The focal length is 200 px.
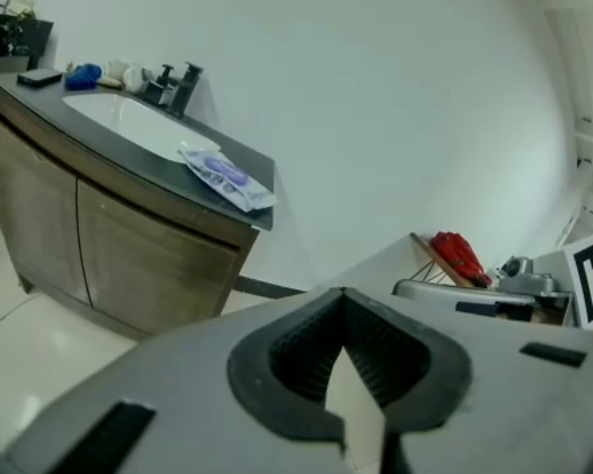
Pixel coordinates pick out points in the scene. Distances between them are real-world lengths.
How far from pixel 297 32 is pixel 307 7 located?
10.9 cm

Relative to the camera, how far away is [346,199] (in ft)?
3.03

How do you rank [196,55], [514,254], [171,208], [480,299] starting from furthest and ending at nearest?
[514,254] > [196,55] > [171,208] > [480,299]

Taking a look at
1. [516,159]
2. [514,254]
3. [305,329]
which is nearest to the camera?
[305,329]

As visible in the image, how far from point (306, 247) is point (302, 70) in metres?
0.82

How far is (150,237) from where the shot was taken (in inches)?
14.74

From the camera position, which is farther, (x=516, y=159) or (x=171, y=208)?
(x=516, y=159)

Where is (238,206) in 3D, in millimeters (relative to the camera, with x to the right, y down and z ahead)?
(-108, -54, 373)

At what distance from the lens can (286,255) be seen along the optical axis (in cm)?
108.0

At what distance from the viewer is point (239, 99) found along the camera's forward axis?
24.46 inches

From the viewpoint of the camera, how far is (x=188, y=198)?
1.104ft

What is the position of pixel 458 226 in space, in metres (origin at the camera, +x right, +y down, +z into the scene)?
(1.155, -0.028, 1.170)

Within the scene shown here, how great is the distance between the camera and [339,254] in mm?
1131

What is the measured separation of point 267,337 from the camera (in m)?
0.07

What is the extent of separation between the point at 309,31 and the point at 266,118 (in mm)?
363

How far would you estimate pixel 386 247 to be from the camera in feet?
3.81

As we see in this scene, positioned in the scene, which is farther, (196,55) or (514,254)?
(514,254)

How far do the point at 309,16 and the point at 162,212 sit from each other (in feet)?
2.54

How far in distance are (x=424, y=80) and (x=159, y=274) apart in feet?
3.80

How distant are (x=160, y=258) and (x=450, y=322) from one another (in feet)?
1.59

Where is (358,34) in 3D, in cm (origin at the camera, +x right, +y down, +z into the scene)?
(20.1, -75.0, 48.7)

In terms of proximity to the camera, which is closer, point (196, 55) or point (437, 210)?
point (196, 55)

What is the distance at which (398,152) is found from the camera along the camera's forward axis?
2.624ft
